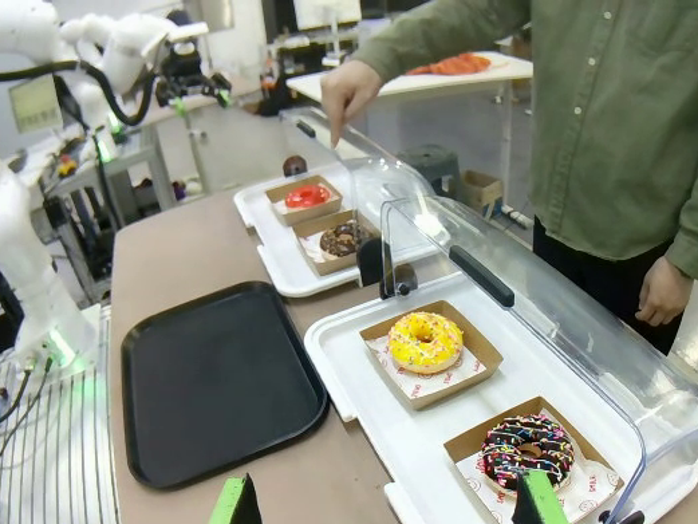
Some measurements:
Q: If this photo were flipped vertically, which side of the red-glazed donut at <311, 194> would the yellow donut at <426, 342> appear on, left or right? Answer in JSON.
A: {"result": "right"}
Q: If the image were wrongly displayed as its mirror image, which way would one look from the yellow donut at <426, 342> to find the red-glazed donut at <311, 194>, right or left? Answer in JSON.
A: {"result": "right"}
